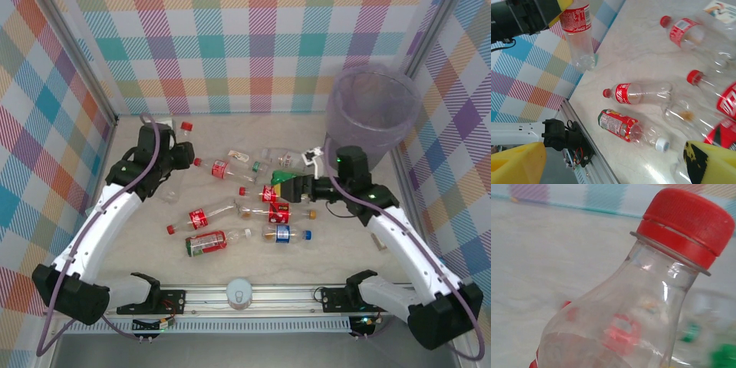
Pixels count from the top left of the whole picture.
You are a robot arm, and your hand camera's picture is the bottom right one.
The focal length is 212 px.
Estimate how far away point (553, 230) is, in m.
0.465
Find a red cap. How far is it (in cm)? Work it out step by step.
Location: (688, 222)
Opposite edges: (673, 251), (702, 197)
Size in pixels = √((702 - 673)² + (251 - 197)²) = 61 px
True size ≈ 2.0 cm
Distance = focal length × true size / size in pixels = 212 × 2.0 / 61 = 7.0 cm
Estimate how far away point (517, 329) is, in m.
0.362
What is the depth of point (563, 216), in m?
0.489
